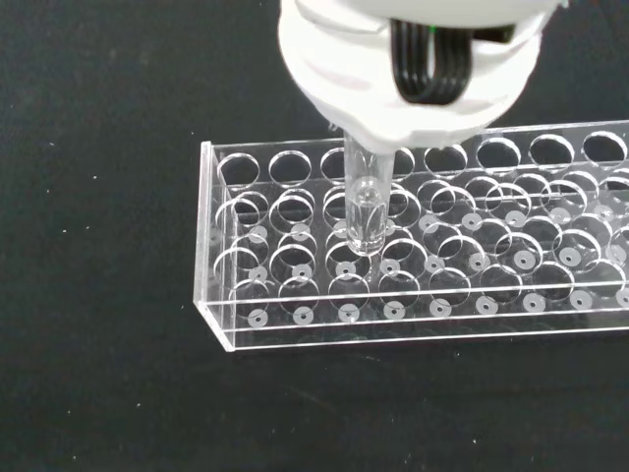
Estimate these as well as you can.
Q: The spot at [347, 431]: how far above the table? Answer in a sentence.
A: Its height is 0.0 centimeters.
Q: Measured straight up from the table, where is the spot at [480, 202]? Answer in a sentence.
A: Its height is 1.6 centimeters.
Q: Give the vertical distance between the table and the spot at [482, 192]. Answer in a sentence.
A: It's 1.9 centimeters up.
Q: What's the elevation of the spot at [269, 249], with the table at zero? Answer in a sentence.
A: Its height is 1.9 centimeters.
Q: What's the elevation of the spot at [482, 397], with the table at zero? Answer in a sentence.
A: It's 0.0 centimeters up.
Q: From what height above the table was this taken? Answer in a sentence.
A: It's 30.2 centimeters up.
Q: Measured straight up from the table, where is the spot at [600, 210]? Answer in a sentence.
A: Its height is 1.6 centimeters.
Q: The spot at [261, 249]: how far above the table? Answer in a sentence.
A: Its height is 1.8 centimeters.
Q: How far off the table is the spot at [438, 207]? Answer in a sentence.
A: Its height is 1.7 centimeters.
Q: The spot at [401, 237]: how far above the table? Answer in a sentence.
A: It's 1.7 centimeters up.
